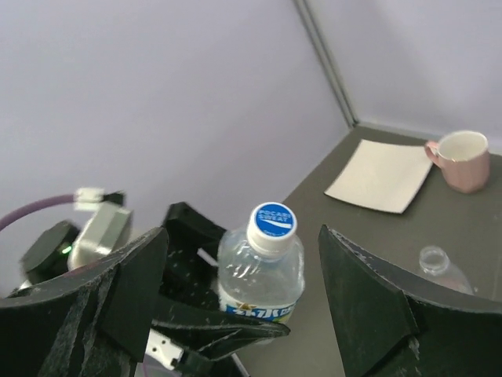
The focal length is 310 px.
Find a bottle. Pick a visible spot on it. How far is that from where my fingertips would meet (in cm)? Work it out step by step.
Where the fingertips would meet: at (243, 232), depth ≈ 14.9 cm
Bottle: at (260, 254), depth ≈ 20.5 cm
Ahead = object depth - fingertip depth = 20.5 - 14.9 = 5.6 cm
Right of the fingertips ≈ 1.0 cm
Down from the fingertips ≈ 2.2 cm
Distance = √(ahead² + right² + down²) = √(5.6² + 1.0² + 2.2²) = 6.1 cm
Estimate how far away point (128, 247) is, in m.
0.11
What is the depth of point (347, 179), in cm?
82.3
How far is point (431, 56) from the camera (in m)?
0.66
